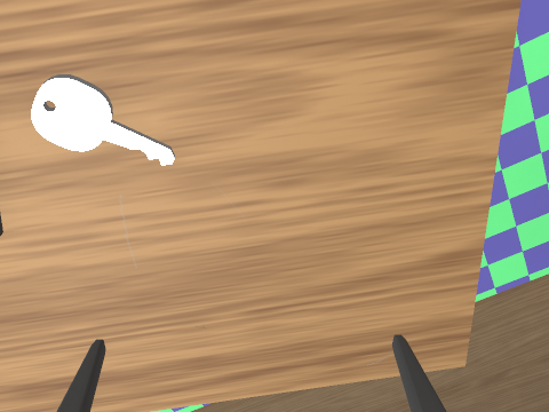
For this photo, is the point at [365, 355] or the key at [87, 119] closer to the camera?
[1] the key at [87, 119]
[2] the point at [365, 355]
[1] the key at [87, 119]

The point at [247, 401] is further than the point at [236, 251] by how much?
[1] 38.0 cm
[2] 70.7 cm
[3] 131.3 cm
[3] 131.3 cm

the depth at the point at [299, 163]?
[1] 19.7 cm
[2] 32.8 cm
[1] 19.7 cm

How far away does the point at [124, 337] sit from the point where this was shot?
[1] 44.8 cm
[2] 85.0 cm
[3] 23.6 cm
[3] 23.6 cm

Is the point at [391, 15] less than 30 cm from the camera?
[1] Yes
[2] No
[1] Yes

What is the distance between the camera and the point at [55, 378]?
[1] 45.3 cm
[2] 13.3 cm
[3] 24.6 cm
[3] 24.6 cm

